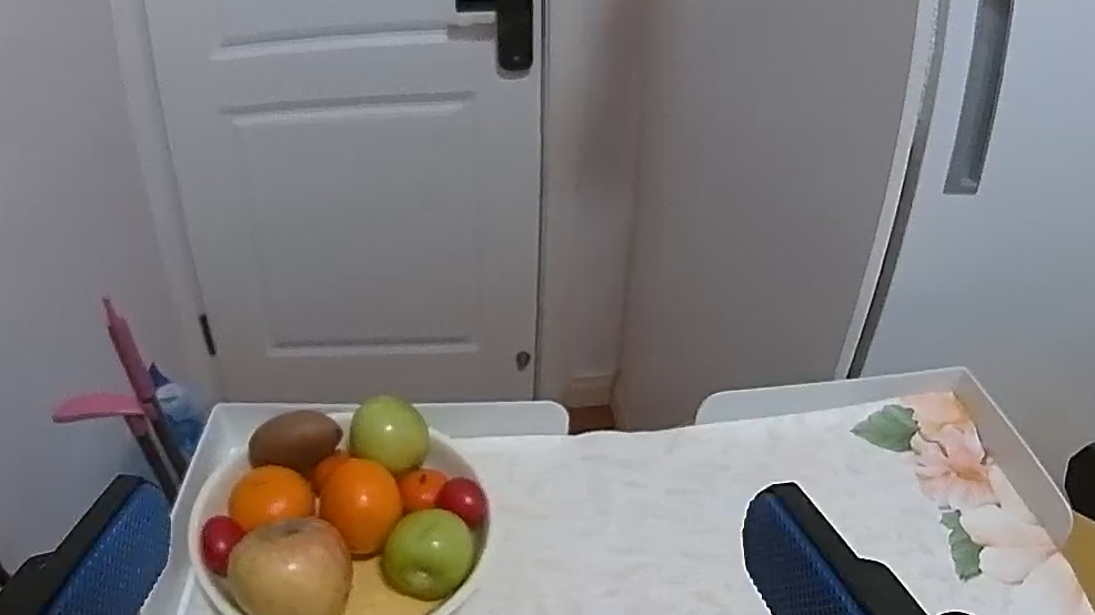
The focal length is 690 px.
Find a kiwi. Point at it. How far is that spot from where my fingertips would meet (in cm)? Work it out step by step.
Where the fingertips would meet: at (460, 466), depth ~ 13.1 cm
Kiwi: at (294, 439), depth ~ 43.4 cm
Ahead = object depth - fingertip depth = 43.4 - 13.1 = 30.3 cm
Right of the fingertips ~ -10.9 cm
Down from the fingertips ~ 6.4 cm
Total distance = sqrt(ahead**2 + right**2 + down**2) = sqrt(30.3**2 + (-10.9)**2 + 6.4**2) = 32.8 cm
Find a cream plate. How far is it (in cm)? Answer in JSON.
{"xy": [374, 604], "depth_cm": 38.0}
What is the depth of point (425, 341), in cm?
152.5
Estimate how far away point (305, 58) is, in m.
1.185
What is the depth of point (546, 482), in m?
0.472
